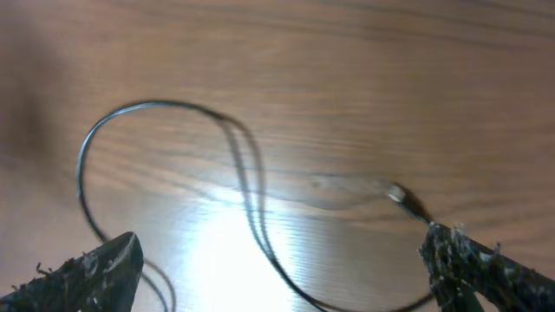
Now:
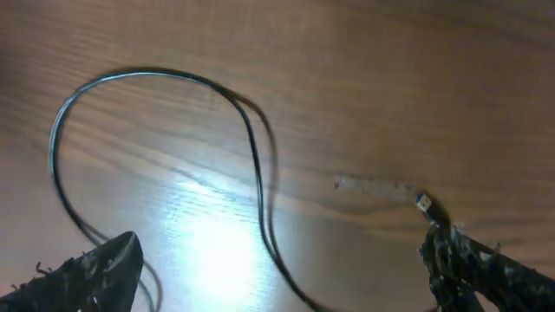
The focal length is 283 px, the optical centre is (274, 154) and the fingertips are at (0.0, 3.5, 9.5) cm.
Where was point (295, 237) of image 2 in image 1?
[286, 235]
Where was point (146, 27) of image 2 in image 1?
[144, 68]
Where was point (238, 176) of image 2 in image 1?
[231, 185]
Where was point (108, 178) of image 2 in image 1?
[125, 197]
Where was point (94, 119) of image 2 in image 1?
[110, 147]
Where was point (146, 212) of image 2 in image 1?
[157, 224]
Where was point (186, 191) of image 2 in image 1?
[188, 202]
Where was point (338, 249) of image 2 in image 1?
[326, 243]
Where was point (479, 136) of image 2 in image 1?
[437, 129]
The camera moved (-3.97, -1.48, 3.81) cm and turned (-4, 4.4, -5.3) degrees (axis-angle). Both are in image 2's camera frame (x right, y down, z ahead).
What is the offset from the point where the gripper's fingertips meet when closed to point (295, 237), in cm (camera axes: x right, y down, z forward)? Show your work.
Same point in image 1: (286, 235)
Lens distortion: small
Without the rotation = (286, 235) rotated by (4, -4.4, 5.3) degrees = (258, 214)
Shift in x = 258 - 295 = -37 px
Pixels from centre = 258 - 274 = -16 px
Depth = (focal length × move right - pixels from centre × move ahead) / shift = (283 × (-3.97) - (-16) × 3.81) / (-37) = (-1123.51 - (-60.96)) / (-37) = -1062.55 / (-37) = 28.7 cm
Right of the camera = (x - centre x) × depth / focal length = (295 - 274) × 28.7 / 283 = 2.1 cm
Down from the camera = (y - centre y) × depth / focal length = (237 - 154) × 28.7 / 283 = 8.4 cm
Offset = (right, down, depth) - fingertips = (2.1, 8.4, 28.7) - (0.0, 3.5, 9.5) = (2.1, 4.9, 19.2) cm
If I closed now, would that point be between the fingertips? no
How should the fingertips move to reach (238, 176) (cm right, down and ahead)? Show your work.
Same point in image 1: (231, 185)
Lens distortion: small
Without the rotation = (231, 185) rotated by (4, -4.4, 5.3) degrees = (207, 160)
Shift in x = 207 - 238 = -31 px
Pixels from centre = 207 - 274 = -67 px
Depth = (focal length × move right - pixels from centre × move ahead) / shift = (283 × (-3.97) - (-67) × 3.81) / (-31) = (-1123.51 - (-255.27)) / (-31) = -868.24 / (-31) = 28.0 cm
Right of the camera = (x - centre x) × depth / focal length = (238 - 274) × 28.0 / 283 = -3.6 cm
Down from the camera = (y - centre y) × depth / focal length = (176 - 154) × 28.0 / 283 = 2.2 cm
Offset = (right, down, depth) - fingertips = (-3.6, 2.2, 28.0) - (0.0, 3.5, 9.5) = (-3.6, -1.3, 18.5) cm
If I closed now, would that point be between the fingertips? no
